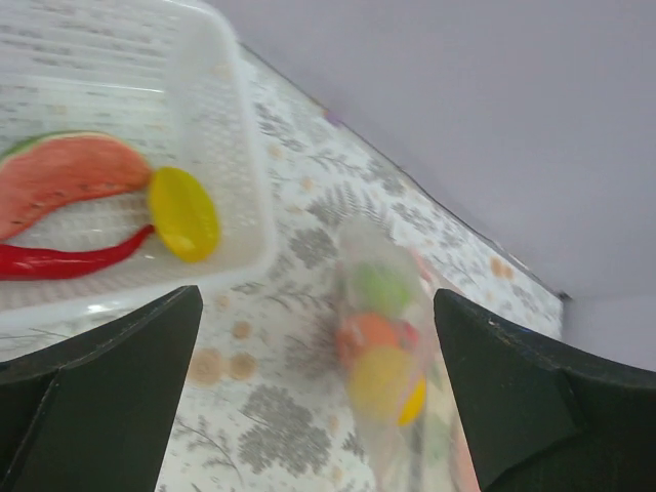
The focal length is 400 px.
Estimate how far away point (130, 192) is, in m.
0.396
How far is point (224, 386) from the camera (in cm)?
42.1
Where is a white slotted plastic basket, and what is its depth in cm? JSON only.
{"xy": [145, 72], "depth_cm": 40.8}
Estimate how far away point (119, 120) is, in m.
0.405
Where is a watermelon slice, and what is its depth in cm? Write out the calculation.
Pixel: (51, 171)
Opposite edges: (48, 133), (74, 201)
Size in pixels = √((74 − 48)² + (201 − 133)²) = 73 px
True size ≈ 5.9 cm
Depth = focal length × true size ÷ size in pixels = 400 × 5.9 ÷ 73 = 32.3 cm
